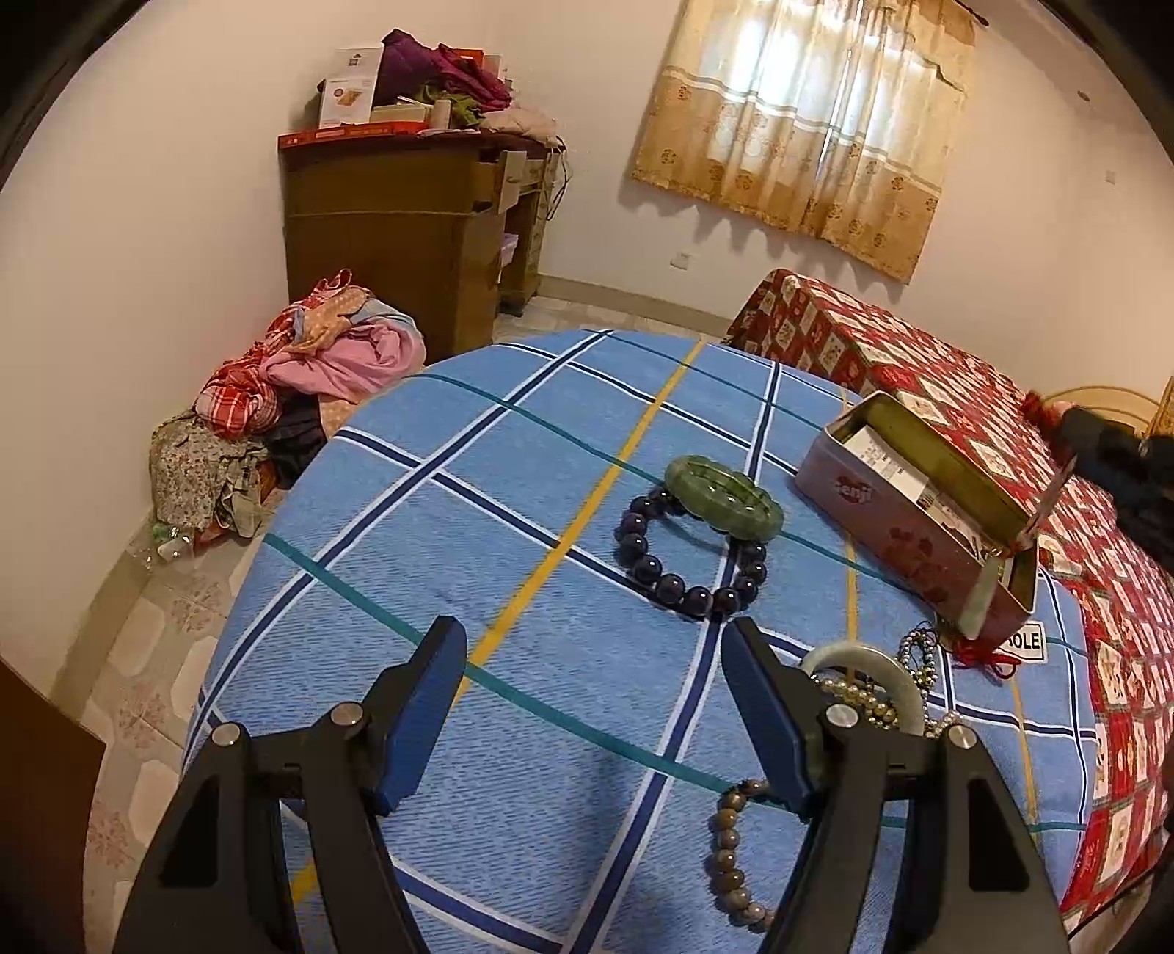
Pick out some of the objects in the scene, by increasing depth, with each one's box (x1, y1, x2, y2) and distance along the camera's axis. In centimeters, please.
- black bead bracelet: [616, 487, 768, 619]; 19.5 cm
- silver bead necklace: [705, 624, 960, 933]; 20.1 cm
- green jade bangle: [664, 455, 784, 543]; 22.4 cm
- pile of clothes: [149, 271, 426, 543]; 79.2 cm
- wooden desk: [279, 133, 559, 361]; 89.9 cm
- purple cloth: [260, 318, 426, 403]; 92.2 cm

